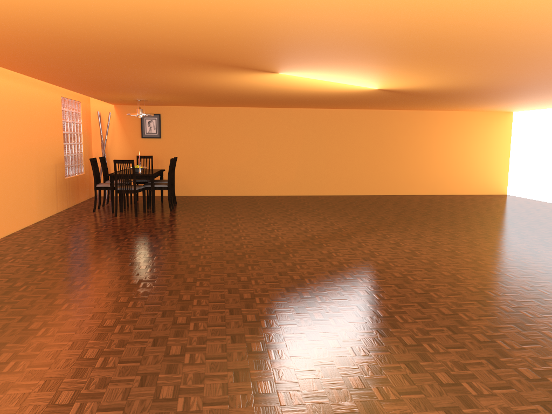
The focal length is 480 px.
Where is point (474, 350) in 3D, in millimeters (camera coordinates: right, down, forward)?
(1039, 753, 2507)

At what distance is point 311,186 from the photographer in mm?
9574

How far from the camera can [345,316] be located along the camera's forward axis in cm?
298

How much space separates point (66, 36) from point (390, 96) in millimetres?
4807

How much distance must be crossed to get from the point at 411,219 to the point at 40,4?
18.2 feet

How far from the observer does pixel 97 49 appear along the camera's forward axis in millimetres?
3403

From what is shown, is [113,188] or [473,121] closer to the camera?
[113,188]

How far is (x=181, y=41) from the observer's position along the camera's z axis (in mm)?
3114

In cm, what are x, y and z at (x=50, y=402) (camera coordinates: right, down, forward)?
(-93, 81, 197)

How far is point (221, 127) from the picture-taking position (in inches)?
363

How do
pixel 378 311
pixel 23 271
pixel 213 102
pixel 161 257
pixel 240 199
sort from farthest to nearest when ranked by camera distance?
pixel 240 199 > pixel 213 102 > pixel 161 257 > pixel 23 271 > pixel 378 311

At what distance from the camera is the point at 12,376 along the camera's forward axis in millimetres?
2190

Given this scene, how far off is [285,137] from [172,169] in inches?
108

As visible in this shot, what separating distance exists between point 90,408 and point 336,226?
4.52 m

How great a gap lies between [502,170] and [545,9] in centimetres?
846

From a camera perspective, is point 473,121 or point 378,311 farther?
point 473,121

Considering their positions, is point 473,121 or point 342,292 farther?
point 473,121

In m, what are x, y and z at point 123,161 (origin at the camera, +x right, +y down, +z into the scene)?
(-2.11, -0.63, 6.61)

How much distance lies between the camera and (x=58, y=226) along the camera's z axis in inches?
235

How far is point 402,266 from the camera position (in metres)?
4.19

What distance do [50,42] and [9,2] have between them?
968 mm

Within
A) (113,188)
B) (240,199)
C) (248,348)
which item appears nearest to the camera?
(248,348)

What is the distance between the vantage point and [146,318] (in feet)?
9.55
